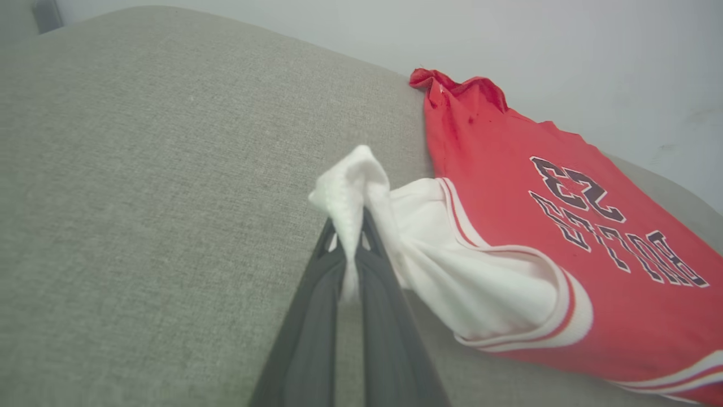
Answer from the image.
1. Depth-wise, the point at (x=211, y=30) or the point at (x=232, y=65): which comes first?
The point at (x=232, y=65).
2. Which is closer to the camera if you compare the point at (x=197, y=311) and the point at (x=467, y=41)?
The point at (x=197, y=311).
3. In this picture, how far from the camera is the point at (x=361, y=102) (metres)?
0.288 metres.
4. If I drew a straight line from the point at (x=361, y=102) to the point at (x=479, y=212), how long would it be (metres)?
0.164 metres.
